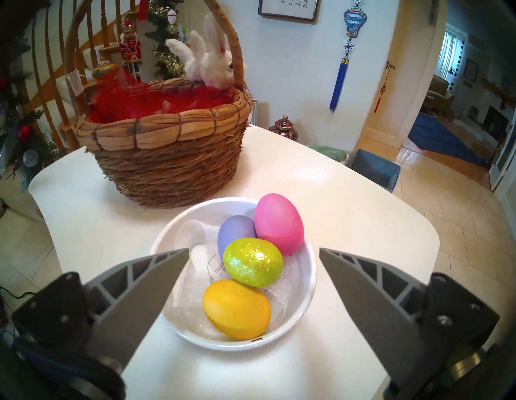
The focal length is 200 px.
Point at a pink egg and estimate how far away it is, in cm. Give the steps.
Position in the image: (278, 224)
Endpoints: (256, 206), (303, 239)
Span in pixels = √((303 − 256)² + (239 − 206)²) = 57 px
Physical span ≈ 4.8 cm
Depth = focal length × physical span ÷ span in pixels = 200 × 4.8 ÷ 57 = 16.8 cm
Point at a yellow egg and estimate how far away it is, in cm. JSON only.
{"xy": [237, 307], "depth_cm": 13.0}
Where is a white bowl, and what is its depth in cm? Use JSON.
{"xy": [214, 211], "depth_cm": 20.7}
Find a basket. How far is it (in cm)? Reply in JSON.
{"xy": [163, 160], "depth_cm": 20.3}
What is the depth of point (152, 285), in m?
0.08
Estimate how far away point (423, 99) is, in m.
1.76
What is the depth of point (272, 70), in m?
1.28
